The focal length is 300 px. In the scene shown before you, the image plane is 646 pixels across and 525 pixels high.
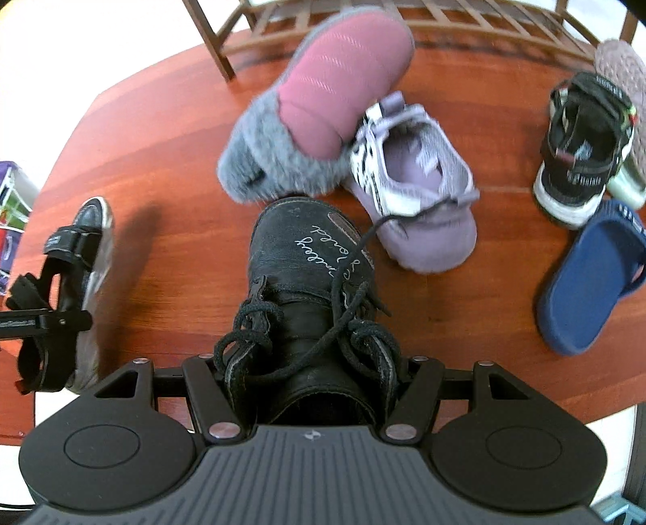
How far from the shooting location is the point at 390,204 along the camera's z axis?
19.9cm

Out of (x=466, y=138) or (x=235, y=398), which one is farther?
(x=466, y=138)

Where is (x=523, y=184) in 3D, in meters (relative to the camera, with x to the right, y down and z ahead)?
(0.208, -0.085, 0.238)

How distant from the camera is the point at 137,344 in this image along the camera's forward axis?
259mm

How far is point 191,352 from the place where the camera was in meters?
0.24

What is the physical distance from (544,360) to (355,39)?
0.28m

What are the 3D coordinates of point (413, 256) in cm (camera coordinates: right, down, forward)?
(7.3, -0.9, 21.4)

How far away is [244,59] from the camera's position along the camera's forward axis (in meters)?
0.42

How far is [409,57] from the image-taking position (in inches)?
7.19

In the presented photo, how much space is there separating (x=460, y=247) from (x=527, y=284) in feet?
0.25

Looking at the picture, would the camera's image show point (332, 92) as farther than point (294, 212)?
Yes

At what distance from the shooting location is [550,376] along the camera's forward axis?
176 millimetres

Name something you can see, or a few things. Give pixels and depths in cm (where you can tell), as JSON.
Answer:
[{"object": "sandal", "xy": [65, 291], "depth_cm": 21.8}, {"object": "black lace-up boot", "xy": [306, 275]}, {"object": "wooden slatted shoe rack", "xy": [403, 15]}, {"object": "lilac sneaker", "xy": [420, 181]}, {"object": "upturned sole", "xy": [622, 76]}, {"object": "blue slide", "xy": [589, 275]}]

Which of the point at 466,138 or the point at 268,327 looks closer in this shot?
the point at 268,327

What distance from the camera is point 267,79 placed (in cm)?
37.2

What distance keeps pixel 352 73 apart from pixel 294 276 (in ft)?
0.50

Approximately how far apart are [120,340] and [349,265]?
10.60 inches

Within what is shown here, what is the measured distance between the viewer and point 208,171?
1.055 ft
